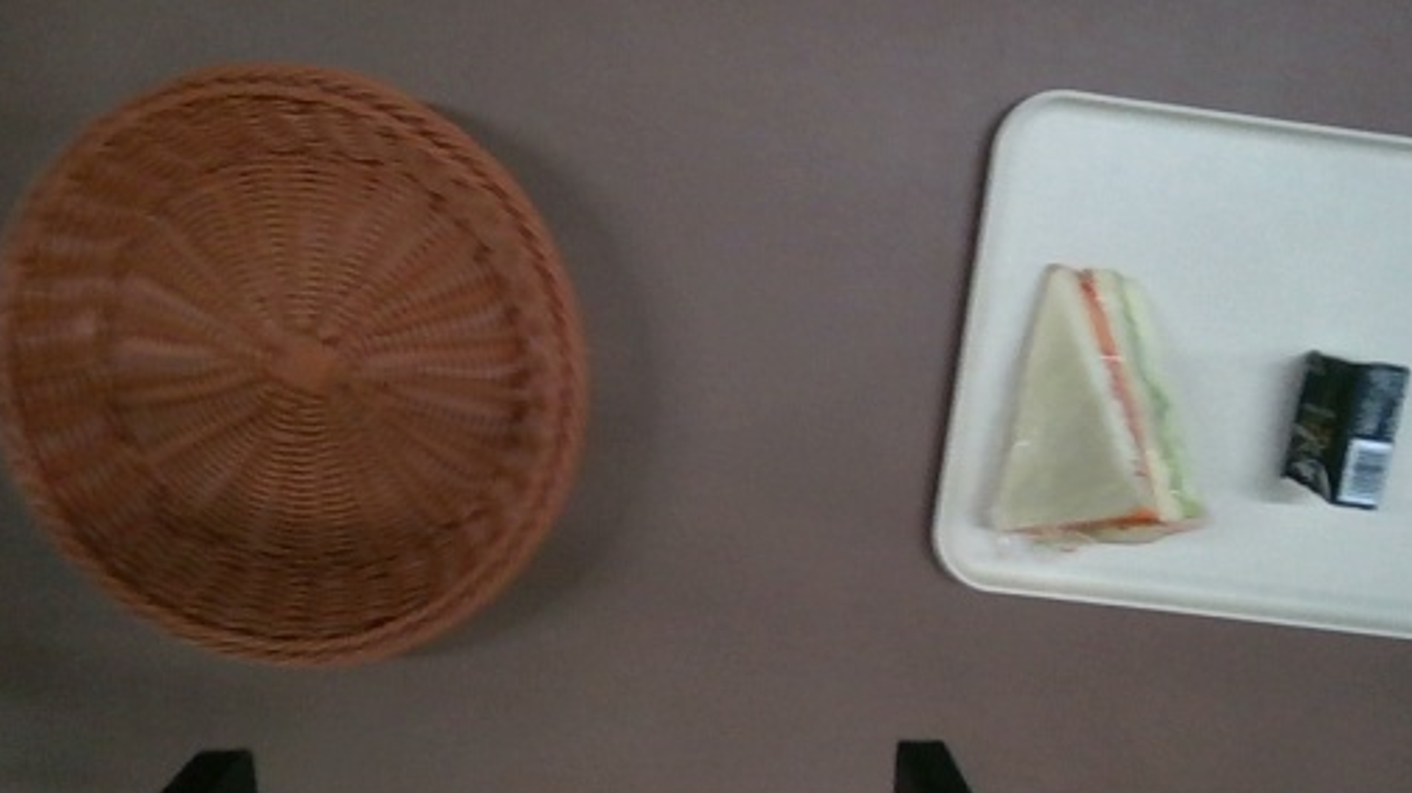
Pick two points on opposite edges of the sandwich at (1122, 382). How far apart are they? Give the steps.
Actual span ≈ 13.6 cm
Edges: (1092, 539), (1140, 289)
Span in the image = √((1140 - 1092)² + (539 - 289)²) = 255 px
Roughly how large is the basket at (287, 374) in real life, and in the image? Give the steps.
Actual span ≈ 29.2 cm
Edges: (56, 161), (520, 567)
Span in the image = √((520 - 56)² + (567 - 161)²) = 617 px
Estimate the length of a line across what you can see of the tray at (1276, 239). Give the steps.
Actual span ≈ 26.5 cm
Edges: (1266, 621), (1325, 131)
Span in the image = √((1325 - 1266)² + (621 - 131)²) = 494 px
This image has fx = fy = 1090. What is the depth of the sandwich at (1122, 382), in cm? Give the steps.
Depth = focal length · actual span / span in the image = 1090 · 13.6 / 255 = 58.1 cm
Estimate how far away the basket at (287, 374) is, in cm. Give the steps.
Depth = focal length · actual span / span in the image = 1090 · 29.2 / 617 = 51.6 cm
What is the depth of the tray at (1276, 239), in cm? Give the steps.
Depth = focal length · actual span / span in the image = 1090 · 26.5 / 494 = 58.5 cm
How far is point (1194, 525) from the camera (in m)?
0.59
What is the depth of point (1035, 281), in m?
0.57
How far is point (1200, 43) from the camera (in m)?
0.55
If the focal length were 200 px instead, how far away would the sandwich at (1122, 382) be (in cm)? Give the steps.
Depth = focal length · actual span / span in the image = 200 · 13.6 / 255 = 10.7 cm
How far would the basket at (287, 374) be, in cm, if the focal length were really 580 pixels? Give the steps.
Depth = focal length · actual span / span in the image = 580 · 29.2 / 617 = 27.4 cm
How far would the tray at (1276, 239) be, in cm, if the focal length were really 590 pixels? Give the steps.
Depth = focal length · actual span / span in the image = 590 · 26.5 / 494 = 31.6 cm
